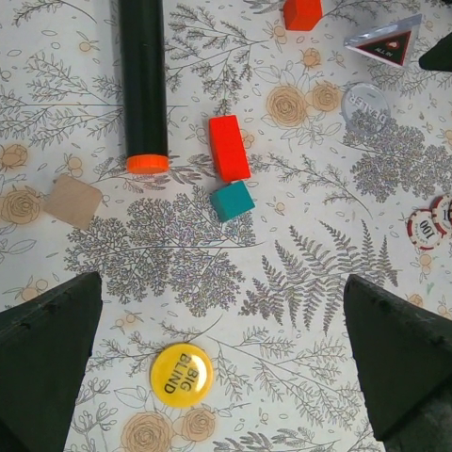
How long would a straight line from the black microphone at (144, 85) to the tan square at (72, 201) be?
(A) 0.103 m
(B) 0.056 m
A
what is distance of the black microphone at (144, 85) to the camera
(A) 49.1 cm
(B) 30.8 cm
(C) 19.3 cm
B
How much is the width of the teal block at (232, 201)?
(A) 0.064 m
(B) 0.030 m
B
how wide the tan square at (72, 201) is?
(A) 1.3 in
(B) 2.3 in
A
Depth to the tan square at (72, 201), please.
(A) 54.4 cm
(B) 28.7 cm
B
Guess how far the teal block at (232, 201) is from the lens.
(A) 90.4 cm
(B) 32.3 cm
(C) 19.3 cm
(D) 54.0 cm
B
